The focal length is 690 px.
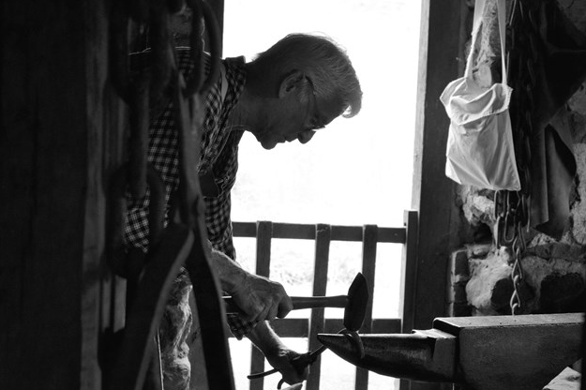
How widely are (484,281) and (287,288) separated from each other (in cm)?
324

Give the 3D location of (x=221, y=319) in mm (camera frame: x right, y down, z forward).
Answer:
(-78, 136, 760)

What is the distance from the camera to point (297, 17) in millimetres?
6694

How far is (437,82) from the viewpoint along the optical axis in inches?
126

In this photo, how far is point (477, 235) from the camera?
3250 mm

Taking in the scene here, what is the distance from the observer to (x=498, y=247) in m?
2.94

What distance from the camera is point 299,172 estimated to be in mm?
6875

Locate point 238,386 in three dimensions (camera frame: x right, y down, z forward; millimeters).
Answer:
(-341, 1202, 4347)

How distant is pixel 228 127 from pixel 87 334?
1.23m

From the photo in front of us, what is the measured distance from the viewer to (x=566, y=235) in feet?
8.79

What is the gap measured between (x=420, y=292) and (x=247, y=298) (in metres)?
1.74

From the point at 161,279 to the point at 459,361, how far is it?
36.1 inches

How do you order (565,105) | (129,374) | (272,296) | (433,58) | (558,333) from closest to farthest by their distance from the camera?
1. (129,374)
2. (558,333)
3. (272,296)
4. (565,105)
5. (433,58)

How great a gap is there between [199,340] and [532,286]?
4.53 ft

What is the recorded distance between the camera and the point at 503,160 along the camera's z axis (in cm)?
261

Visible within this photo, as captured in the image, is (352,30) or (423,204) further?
(352,30)

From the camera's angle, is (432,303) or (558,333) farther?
(432,303)

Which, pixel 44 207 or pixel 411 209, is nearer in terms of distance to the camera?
pixel 44 207

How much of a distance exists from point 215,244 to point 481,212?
1566 mm

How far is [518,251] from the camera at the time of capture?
265 cm

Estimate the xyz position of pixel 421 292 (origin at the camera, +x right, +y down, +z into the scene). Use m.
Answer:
(0.61, 0.46, 3.30)

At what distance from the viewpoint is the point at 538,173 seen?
258 cm

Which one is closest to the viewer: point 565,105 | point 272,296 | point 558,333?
point 558,333
